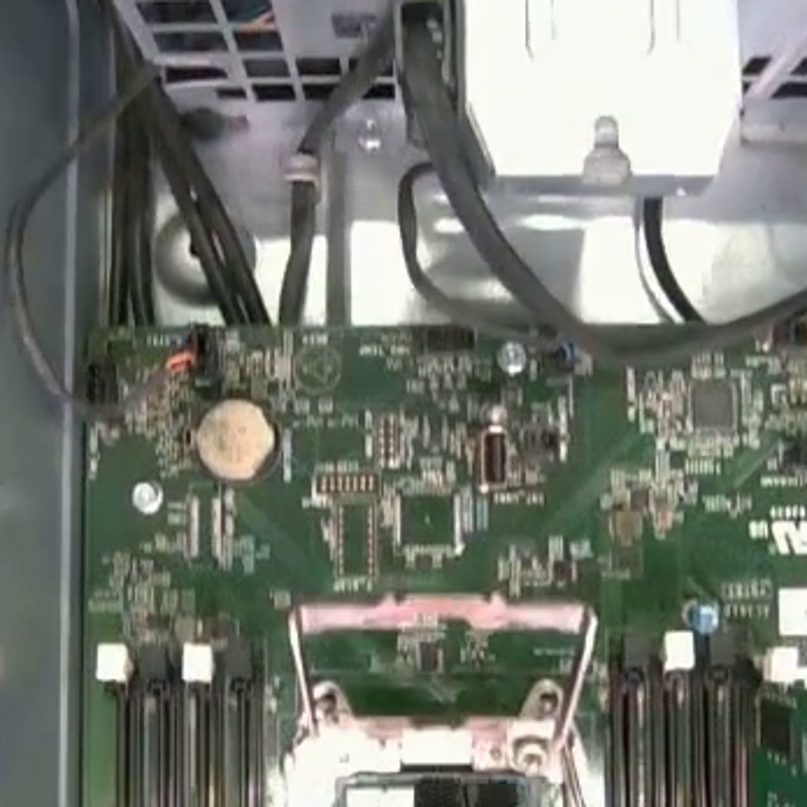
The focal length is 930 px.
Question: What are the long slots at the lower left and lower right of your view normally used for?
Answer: They normally hold a computer's memory modules.

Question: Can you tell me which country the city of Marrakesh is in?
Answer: Marrakesh is in Morocco.

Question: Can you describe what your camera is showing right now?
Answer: I see the inside of a metal computer case, with a green circuit board, black cables running across the top, and memory slots on both sides of a processor socket.

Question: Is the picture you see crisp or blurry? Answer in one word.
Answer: Blurry

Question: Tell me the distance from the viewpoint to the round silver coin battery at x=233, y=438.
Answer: 233 millimeters

